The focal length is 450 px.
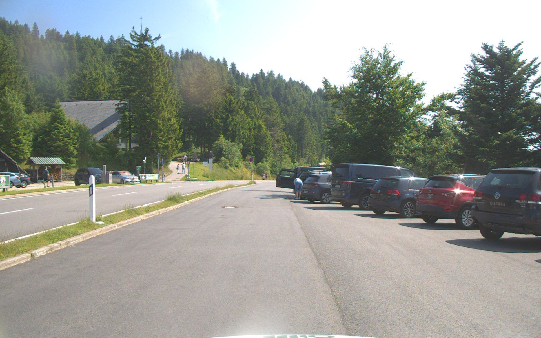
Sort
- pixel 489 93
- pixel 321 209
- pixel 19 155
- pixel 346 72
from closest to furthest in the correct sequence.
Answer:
pixel 321 209
pixel 489 93
pixel 346 72
pixel 19 155

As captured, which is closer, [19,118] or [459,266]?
[459,266]

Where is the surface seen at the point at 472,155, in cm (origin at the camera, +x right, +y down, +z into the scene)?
(923, -46, 2126)

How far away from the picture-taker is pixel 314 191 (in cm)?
2239

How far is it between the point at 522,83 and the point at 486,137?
2.76 metres

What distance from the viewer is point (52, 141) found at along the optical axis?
61.9 m

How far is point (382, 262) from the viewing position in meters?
7.58

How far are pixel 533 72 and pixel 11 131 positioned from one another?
5836 cm

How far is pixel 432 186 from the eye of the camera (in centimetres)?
1388

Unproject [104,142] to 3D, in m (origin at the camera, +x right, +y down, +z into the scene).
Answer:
(-27.57, -3.59, 73.63)

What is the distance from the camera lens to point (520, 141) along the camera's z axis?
19635 mm

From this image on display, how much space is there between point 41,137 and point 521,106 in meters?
59.2

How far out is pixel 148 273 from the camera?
664cm

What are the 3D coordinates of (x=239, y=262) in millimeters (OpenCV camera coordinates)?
(-583, 1508, 7440)

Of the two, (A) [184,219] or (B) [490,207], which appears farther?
(A) [184,219]

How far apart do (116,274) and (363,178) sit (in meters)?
13.8

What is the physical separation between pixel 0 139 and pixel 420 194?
194ft

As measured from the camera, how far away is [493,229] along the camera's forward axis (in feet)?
36.7

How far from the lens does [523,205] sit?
31.7 ft

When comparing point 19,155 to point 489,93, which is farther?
point 19,155

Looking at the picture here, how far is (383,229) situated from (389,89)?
21.0 m

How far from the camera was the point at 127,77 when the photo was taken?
79671mm

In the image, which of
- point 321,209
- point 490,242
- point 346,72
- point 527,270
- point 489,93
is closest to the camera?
point 527,270
